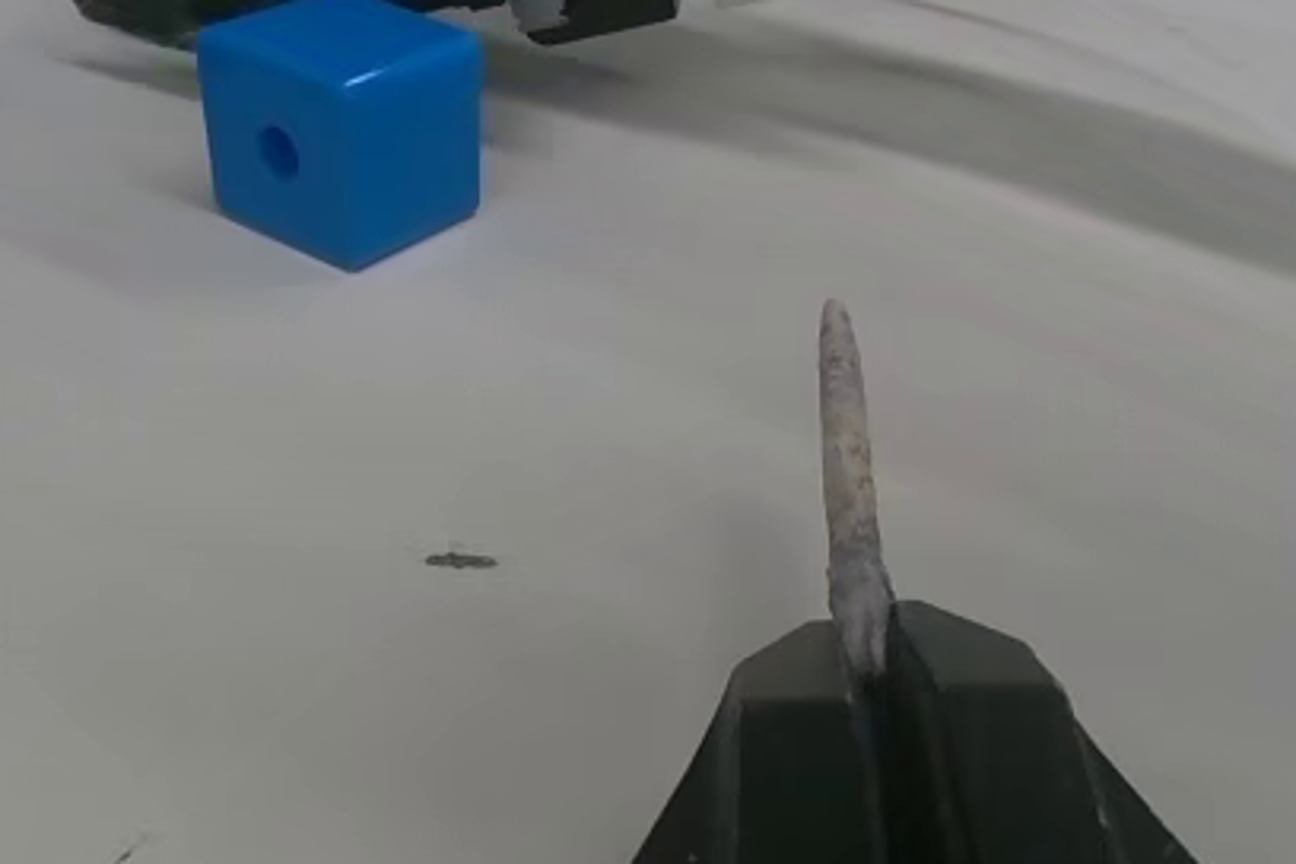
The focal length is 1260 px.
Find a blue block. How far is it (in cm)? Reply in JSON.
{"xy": [341, 125], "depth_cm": 17.0}
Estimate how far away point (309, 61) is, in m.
0.17
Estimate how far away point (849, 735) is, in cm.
7.4
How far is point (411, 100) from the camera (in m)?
0.18
